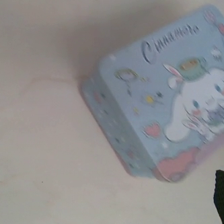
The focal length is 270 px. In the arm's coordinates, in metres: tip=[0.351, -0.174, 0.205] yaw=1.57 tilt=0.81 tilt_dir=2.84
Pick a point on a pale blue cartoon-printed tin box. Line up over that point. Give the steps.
Pale blue cartoon-printed tin box: pixel (179, 97)
Where the gripper would land: (25, 181)
Gap right in the picture ~ 0.132 m
Gap up in the picture ~ 0.075 m
Picture right, in the arm's axes = (cos(yaw), sin(yaw)) = (cos(1.57), sin(1.57)) = (0.001, 1.000)
Picture up, in the arm's axes = (-sin(yaw), cos(yaw)) = (-1.000, 0.001)
Move = gap right * picture right + gap up * picture up = 0.132 * (0.001, 1.000) + 0.075 * (-1.000, 0.001) = (-0.075, 0.132) m
Target = tip + move = (0.351, -0.174) + (-0.075, 0.132) = (0.276, -0.042) m
Length of the move = sqrt((-0.075)**2 + 0.132**2) = 0.152 m
Lined up to begin with (within 0.02 m)? 0.152 >= 0.02, so no
